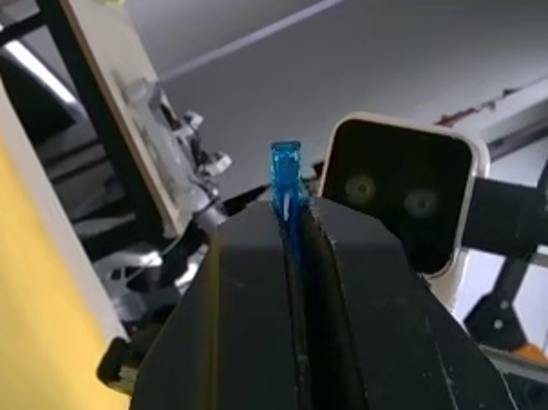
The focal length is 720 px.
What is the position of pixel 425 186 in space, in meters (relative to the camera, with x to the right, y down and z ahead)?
(0.045, -0.006, 0.214)

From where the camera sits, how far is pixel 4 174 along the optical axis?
53.9cm

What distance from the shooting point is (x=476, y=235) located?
0.215m

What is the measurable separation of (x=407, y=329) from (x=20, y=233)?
49.3 cm

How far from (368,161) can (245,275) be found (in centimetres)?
15.0

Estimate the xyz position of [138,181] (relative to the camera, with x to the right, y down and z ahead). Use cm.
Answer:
(-25.8, -4.6, 133.5)

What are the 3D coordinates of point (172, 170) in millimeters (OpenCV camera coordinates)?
(-211, -72, 1464)

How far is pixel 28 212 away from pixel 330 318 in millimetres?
525

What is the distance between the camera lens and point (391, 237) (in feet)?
0.270

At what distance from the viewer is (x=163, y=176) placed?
1440mm

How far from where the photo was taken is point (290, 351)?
67 millimetres

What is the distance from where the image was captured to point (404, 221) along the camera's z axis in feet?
0.704

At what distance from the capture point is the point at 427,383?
0.213 feet

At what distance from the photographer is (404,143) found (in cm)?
21.7

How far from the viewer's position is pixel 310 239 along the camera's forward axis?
0.293ft
